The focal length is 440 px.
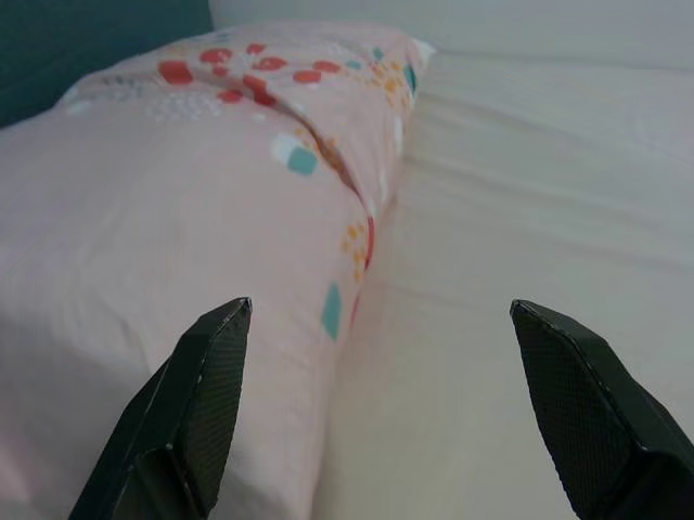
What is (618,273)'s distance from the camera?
1.166 feet

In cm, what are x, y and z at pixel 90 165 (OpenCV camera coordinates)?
(-16.6, -5.2, 26.4)

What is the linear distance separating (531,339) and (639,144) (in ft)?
1.784

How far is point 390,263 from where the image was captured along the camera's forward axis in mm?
364

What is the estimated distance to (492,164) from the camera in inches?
19.04

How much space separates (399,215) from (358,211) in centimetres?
8.8

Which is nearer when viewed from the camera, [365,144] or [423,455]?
[423,455]

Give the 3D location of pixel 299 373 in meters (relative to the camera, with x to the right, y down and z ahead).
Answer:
(-0.025, 0.060, 0.200)

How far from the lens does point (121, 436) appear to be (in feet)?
0.215

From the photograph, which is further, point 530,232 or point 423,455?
point 530,232

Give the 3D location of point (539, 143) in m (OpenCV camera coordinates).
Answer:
(0.228, -0.127, 0.520)

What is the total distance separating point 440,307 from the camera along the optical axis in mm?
330

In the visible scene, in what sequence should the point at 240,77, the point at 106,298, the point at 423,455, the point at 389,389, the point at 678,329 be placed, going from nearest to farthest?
1. the point at 106,298
2. the point at 423,455
3. the point at 389,389
4. the point at 678,329
5. the point at 240,77

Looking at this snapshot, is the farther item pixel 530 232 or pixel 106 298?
pixel 530 232

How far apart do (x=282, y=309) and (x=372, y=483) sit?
11.6cm

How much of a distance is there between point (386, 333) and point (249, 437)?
16.0cm

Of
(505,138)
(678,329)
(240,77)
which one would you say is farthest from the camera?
(505,138)

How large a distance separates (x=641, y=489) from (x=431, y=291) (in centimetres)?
27.8

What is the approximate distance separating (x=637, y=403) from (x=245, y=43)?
519 mm

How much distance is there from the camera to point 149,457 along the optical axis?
6.2 centimetres

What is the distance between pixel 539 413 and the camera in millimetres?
94

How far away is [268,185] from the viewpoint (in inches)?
11.19

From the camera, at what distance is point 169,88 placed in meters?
0.366
